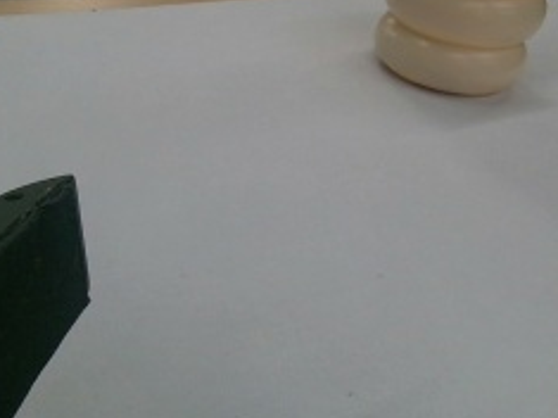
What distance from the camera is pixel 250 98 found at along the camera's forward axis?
302mm

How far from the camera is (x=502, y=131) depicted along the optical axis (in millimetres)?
302

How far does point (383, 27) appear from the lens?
13.57 inches

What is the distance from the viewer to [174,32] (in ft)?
1.215

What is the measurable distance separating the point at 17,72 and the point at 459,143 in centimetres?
25.5

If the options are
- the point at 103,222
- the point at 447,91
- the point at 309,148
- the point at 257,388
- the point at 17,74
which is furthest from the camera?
the point at 447,91

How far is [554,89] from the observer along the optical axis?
36.3 cm

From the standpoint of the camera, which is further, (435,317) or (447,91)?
(447,91)

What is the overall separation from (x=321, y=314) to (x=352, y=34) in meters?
0.284

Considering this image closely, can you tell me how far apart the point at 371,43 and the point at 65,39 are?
8.68 inches

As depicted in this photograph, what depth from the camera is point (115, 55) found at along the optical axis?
32.7 cm

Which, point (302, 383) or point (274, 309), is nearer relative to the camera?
point (302, 383)

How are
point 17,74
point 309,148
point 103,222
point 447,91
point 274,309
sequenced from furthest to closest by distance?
1. point 447,91
2. point 17,74
3. point 309,148
4. point 103,222
5. point 274,309

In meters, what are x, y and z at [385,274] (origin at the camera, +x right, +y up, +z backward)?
(0.041, -0.025, -0.201)

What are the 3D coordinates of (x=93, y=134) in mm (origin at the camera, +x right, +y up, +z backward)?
(-91, 37, -253)

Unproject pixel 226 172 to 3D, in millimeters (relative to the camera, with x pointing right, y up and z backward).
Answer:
(-24, 17, -242)

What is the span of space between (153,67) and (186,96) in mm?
43

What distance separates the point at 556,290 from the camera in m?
0.204

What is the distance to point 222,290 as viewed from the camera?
7.34 inches

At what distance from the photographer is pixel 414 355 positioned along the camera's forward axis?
0.570 ft

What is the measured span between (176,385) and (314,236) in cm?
8.4

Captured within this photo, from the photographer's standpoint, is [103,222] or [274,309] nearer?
[274,309]

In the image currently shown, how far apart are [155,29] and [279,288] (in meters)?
0.256
